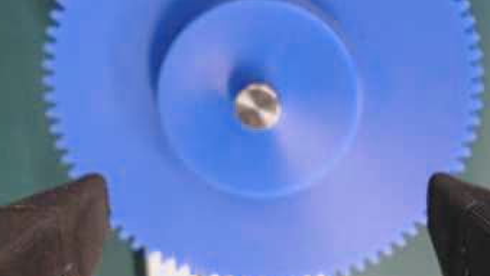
1. Teleop here, how wide is the grey metal shaft at (256, 106) so I can set the jaws?
1.2 centimeters
2. What's the camera's distance to the grey metal shaft at (256, 106)?
25.0 centimeters
3. How far off is the small gear at (398, 103) from whoever took this picture?
26.3 centimeters
4. Estimate, in the real 3D scene, the distance from the grey metal shaft at (256, 106) to the small gear at (398, 103).
4.2 centimeters
